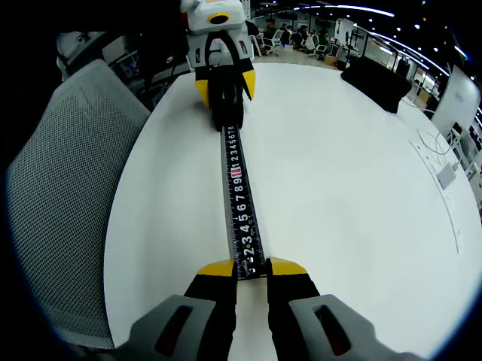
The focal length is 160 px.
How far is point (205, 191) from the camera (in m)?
0.167
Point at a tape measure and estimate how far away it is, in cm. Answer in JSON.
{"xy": [243, 231], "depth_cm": 13.0}
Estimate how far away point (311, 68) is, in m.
0.430
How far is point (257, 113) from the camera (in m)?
0.244
